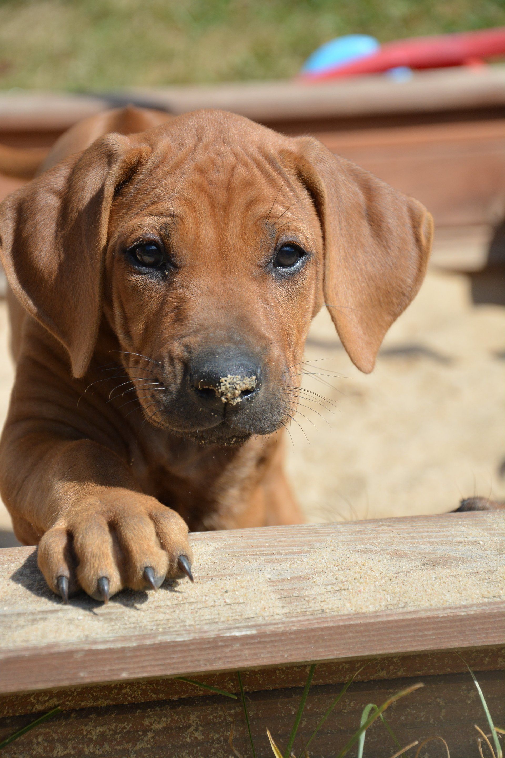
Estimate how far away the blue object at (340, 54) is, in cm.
247.0
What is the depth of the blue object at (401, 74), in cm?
214.1
